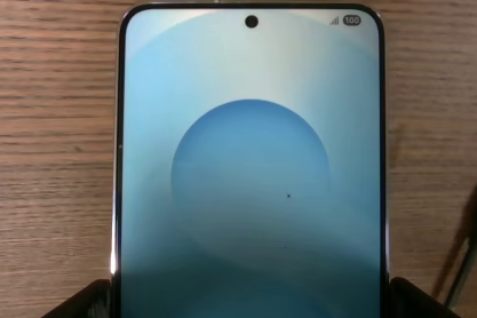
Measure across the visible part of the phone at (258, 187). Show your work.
Physical size ≈ 6.5 cm
Edges: (114, 187), (384, 187)
Size in pixels = 384 − 114 = 270 px
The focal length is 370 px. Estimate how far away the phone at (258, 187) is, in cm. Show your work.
Distance = focal length × physical size ÷ size in pixels = 370 × 6.5 ÷ 270 = 8.9 cm
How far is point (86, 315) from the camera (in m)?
0.08
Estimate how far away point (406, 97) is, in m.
0.12
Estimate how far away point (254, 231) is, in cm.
8.9
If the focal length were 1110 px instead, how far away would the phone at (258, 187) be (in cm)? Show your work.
Distance = focal length × physical size ÷ size in pixels = 1110 × 6.5 ÷ 270 = 26.7 cm
